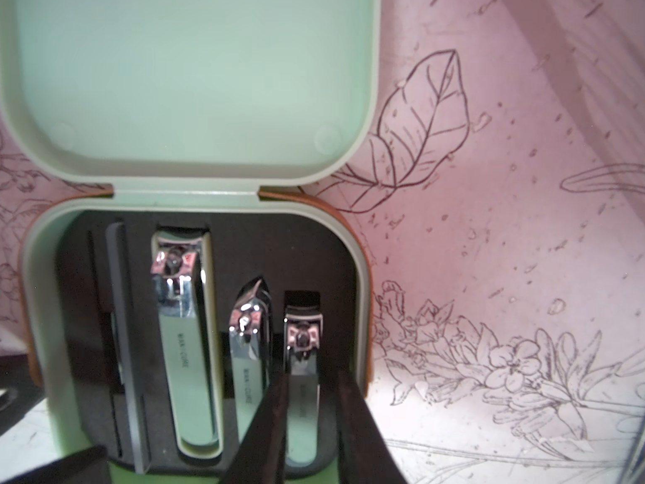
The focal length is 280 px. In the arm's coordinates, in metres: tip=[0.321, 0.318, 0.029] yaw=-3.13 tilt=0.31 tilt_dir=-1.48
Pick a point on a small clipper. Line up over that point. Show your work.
Small clipper: pixel (301, 330)
Where the gripper would land: (314, 388)
Error right in the image ≈ -0.004 m
Error up in the image ≈ 0.020 m
Image right, in the arm's axes = (cos(yaw), sin(yaw)) = (cos(-3.13), sin(-3.13)) = (-1.000, -0.012)
Image up, in the arm's axes = (-sin(yaw), cos(yaw)) = (0.012, -1.000)
Move = error right × image right + error up × image up = -0.004 × (-1.000, -0.012) + 0.020 × (0.012, -1.000) = (0.004, -0.020) m
Target = tip + move = (0.321, 0.318) + (0.004, -0.020) = (0.325, 0.298) m
Distance to move = √(0.004² + (-0.020)²) = 0.02040 m
Lined up to begin with (within 0.02 m)? 0.02040 ≥ 0.02, so no
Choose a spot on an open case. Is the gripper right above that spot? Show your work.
Open case: pixel (37, 294)
Where the gripper would land: (314, 388)
Error right in the image ≈ -0.087 m
Error up in the image ≈ 0.031 m
Image right, in the arm's axes = (cos(yaw), sin(yaw)) = (cos(-3.13), sin(-3.13)) = (-1.000, -0.012)
Image up, in the arm's axes = (-sin(yaw), cos(yaw)) = (0.012, -1.000)
Move = error right × image right + error up × image up = -0.087 × (-1.000, -0.012) + 0.031 × (0.012, -1.000) = (0.087, -0.030) m
Target = tip + move = (0.321, 0.318) + (0.087, -0.030) = (0.408, 0.288) m
Distance to move = √(0.087² + (-0.030)²) = 0.092 m
Lined up (within 0.02 m)? 0.092 ≥ 0.02, so no
